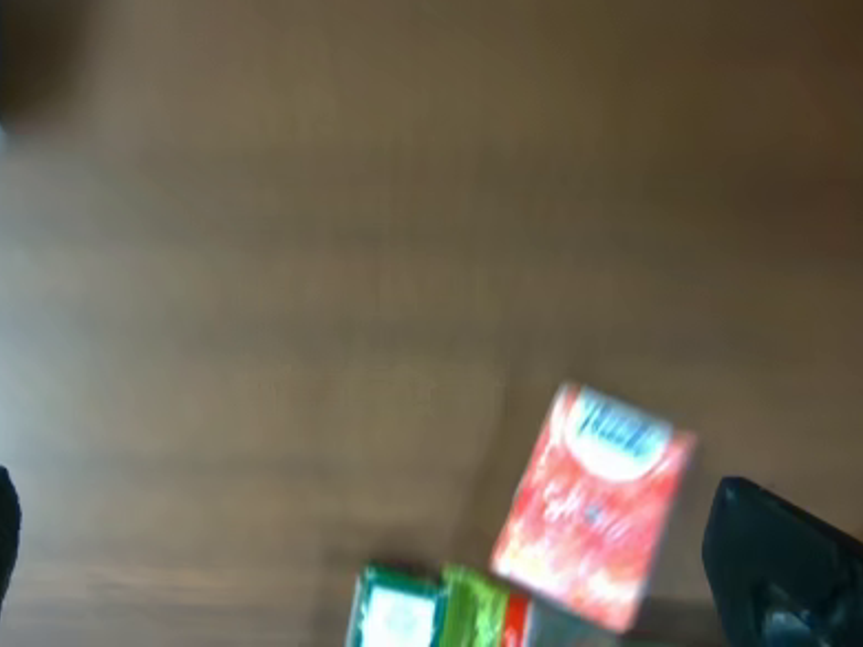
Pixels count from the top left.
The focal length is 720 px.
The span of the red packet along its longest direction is 7.5 cm.
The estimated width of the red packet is 5.2 cm.
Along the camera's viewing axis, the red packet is 25.8 cm out.
